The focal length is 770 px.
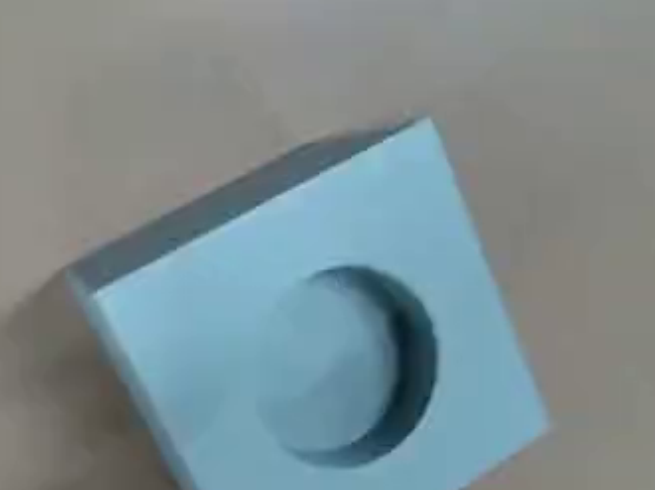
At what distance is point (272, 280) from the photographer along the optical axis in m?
0.17

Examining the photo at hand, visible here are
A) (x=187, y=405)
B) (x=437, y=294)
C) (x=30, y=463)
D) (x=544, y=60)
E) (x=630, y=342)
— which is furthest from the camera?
(x=630, y=342)

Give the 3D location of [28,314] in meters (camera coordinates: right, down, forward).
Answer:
(-0.091, 0.021, 0.226)

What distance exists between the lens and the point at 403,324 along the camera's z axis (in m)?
0.20

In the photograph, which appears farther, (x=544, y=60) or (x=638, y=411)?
(x=638, y=411)

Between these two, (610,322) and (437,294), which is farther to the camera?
(610,322)

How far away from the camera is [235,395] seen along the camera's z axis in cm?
17.3

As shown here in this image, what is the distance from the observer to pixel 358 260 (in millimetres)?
182

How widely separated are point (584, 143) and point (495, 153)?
3.9 centimetres

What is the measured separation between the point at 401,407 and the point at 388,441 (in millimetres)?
11

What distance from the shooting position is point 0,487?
22.5 centimetres

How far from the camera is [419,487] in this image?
191 millimetres

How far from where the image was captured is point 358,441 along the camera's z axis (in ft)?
0.65

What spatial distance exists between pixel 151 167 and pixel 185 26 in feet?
0.14

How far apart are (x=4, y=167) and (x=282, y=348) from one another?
0.10 m

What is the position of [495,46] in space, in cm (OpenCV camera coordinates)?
(5.8, -6.9, 28.1)

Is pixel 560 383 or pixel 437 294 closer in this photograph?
pixel 437 294

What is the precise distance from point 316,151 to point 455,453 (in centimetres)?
9.1

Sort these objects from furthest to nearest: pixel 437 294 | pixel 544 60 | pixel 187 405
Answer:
pixel 544 60 → pixel 437 294 → pixel 187 405

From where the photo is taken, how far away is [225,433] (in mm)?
172

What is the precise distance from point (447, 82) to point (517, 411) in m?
0.12

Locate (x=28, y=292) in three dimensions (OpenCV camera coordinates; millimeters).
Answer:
(-90, 14, 226)

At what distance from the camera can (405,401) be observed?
0.20 m
